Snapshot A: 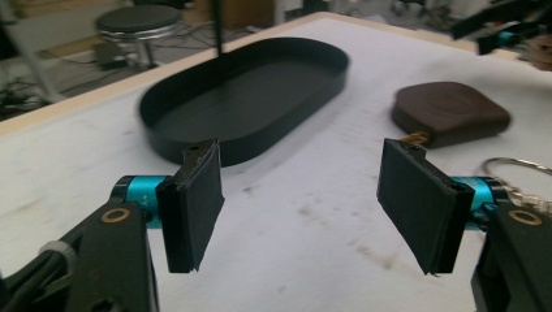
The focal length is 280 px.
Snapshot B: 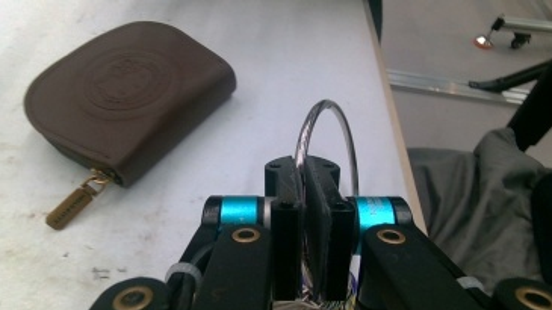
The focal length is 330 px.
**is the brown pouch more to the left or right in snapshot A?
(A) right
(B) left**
(A)

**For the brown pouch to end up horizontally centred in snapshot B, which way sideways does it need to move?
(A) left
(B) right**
(B)

